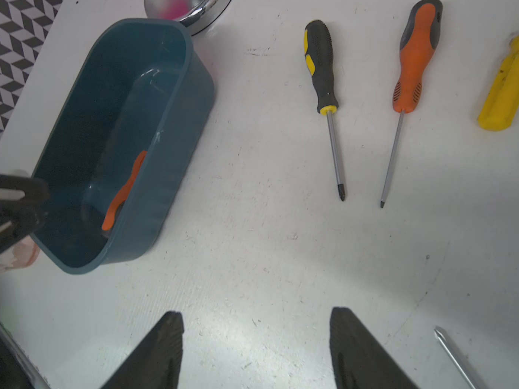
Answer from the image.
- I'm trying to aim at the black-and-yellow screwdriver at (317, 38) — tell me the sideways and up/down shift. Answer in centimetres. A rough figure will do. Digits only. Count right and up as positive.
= (6, 9)
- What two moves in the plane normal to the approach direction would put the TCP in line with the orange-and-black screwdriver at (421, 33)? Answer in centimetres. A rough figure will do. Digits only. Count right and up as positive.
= (13, 9)
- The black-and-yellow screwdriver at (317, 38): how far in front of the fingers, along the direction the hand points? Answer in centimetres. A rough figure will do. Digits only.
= 19
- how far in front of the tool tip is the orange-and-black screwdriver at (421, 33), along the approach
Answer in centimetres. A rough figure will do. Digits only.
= 15
